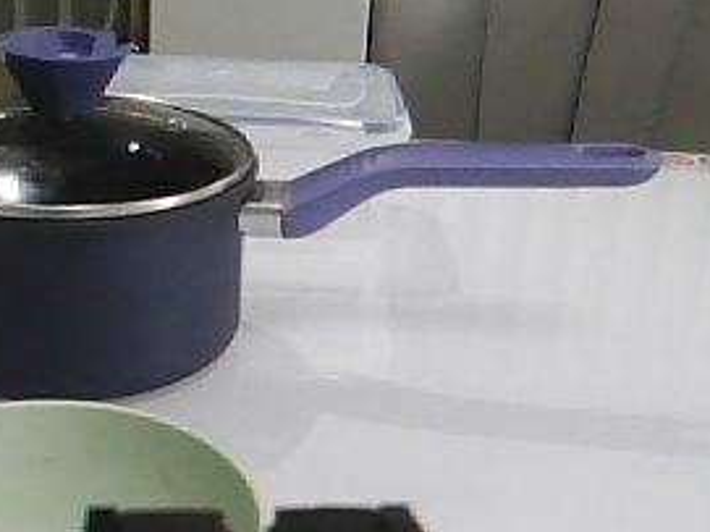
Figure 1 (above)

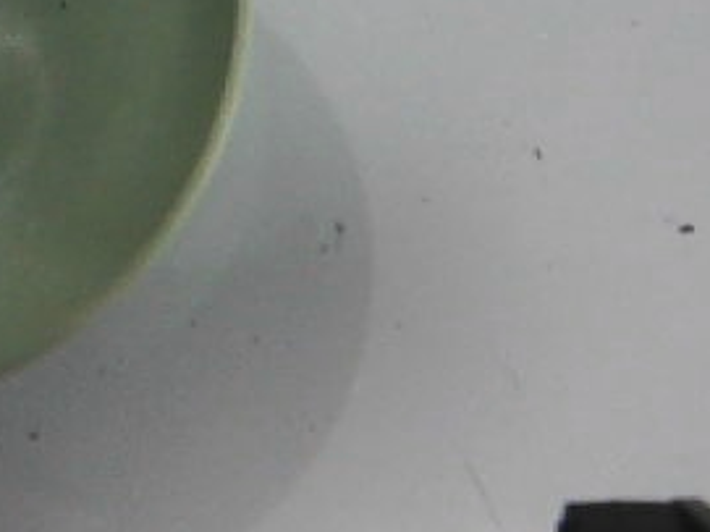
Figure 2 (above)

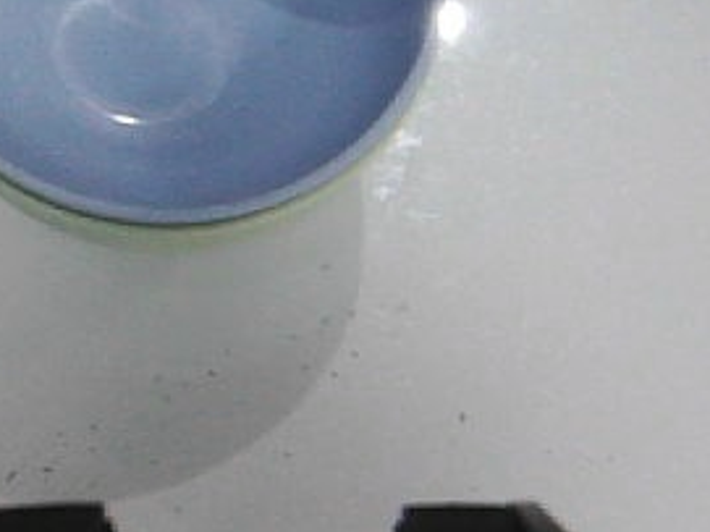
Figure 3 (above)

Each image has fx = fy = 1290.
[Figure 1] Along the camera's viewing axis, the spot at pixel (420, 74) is 1595 millimetres out.
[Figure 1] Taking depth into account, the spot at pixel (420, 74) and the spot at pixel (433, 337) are 1004 millimetres apart.
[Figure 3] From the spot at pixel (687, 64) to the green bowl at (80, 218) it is 190 millimetres.
